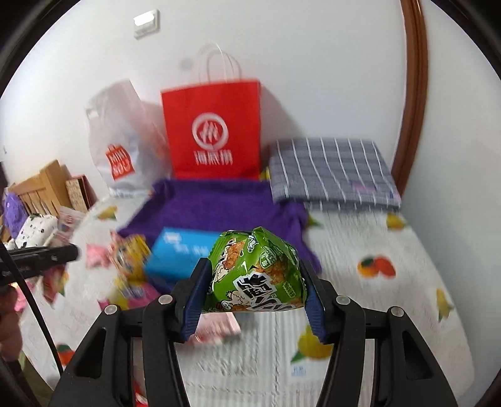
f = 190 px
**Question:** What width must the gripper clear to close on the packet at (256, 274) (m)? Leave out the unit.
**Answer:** 0.045

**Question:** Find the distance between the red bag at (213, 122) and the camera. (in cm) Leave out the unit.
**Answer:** 39.1

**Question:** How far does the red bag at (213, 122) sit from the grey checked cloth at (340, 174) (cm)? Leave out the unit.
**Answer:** 33.2

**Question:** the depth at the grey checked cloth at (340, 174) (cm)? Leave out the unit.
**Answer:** 44.8

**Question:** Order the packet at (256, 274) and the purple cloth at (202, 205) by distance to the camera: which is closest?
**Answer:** packet

